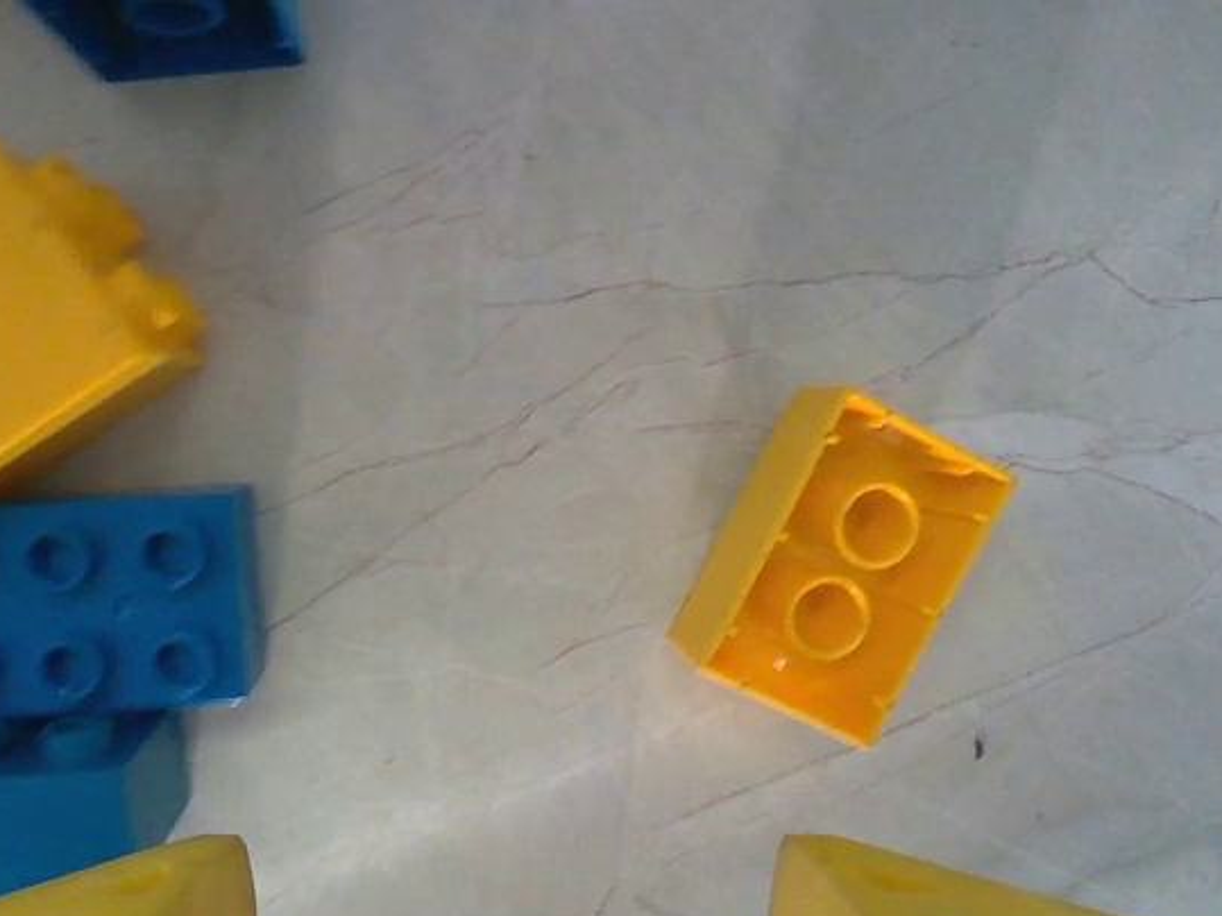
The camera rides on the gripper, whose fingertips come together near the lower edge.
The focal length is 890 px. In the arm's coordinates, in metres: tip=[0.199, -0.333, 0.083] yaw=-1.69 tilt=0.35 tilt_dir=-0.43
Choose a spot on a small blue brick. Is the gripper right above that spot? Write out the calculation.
Small blue brick: pixel (12, 806)
Where the gripper would land: (469, 703)
Gap right in the picture ≈ -0.065 m
Gap up in the picture ≈ -0.003 m
Picture right, in the arm's axes = (cos(yaw), sin(yaw)) = (cos(-1.69), sin(-1.69)) = (-0.119, -0.993)
Picture up, in the arm's axes = (-sin(yaw), cos(yaw)) = (0.993, -0.119)
Move = gap right × picture right + gap up × picture up = -0.065 × (-0.119, -0.993) + (-0.003) × (0.993, -0.119) = (0.005, 0.065) m
Target = tip + move = (0.199, -0.333) + (0.005, 0.065) = (0.204, -0.268) m
Length of the move = √(0.005² + 0.065²) = 0.065 m
Lined up (within 0.02 m)? 0.065 ≥ 0.02, so no
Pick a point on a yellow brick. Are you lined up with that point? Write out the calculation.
Yellow brick: pixel (864, 515)
Where the gripper would land: (469, 703)
Gap right in the picture ≈ 0.061 m
Gap up in the picture ≈ 0.034 m
Picture right, in the arm's axes = (cos(yaw), sin(yaw)) = (cos(-1.69), sin(-1.69)) = (-0.119, -0.993)
Picture up, in the arm's axes = (-sin(yaw), cos(yaw)) = (0.993, -0.119)
Move = gap right × picture right + gap up × picture up = 0.061 × (-0.119, -0.993) + 0.034 × (0.993, -0.119) = (0.027, -0.065) m
Target = tip + move = (0.199, -0.333) + (0.027, -0.065) = (0.226, -0.398) m
Length of the move = √(0.027² + (-0.065)²) = 0.070 m
Lined up (within 0.02 m)? 0.070 ≥ 0.02, so no
